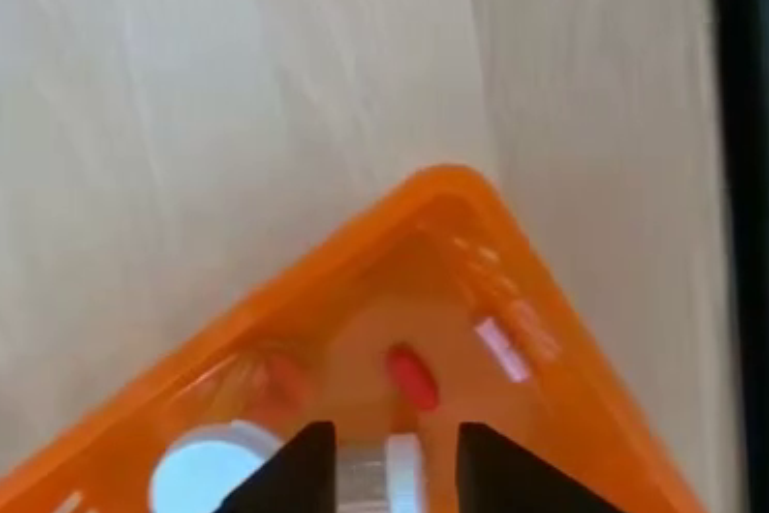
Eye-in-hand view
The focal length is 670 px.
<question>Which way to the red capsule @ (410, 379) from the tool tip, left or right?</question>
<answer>For the red capsule @ (410, 379), it's right.</answer>
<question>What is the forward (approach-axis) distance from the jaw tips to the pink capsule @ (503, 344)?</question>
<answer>About 0.063 m.</answer>
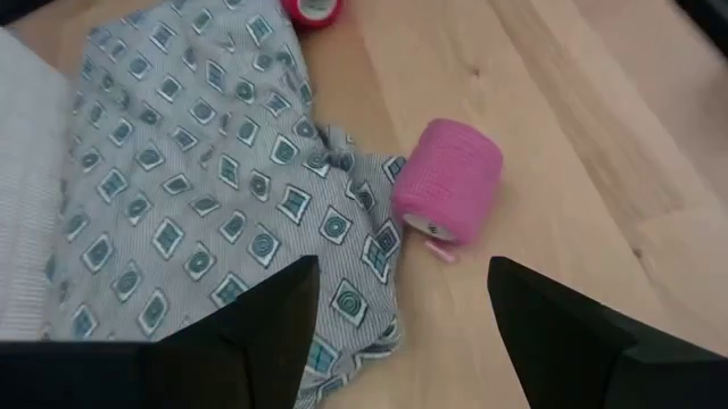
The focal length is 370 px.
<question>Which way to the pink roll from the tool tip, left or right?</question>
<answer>For the pink roll, it's right.</answer>
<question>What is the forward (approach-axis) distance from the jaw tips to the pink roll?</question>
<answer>About 0.077 m.</answer>
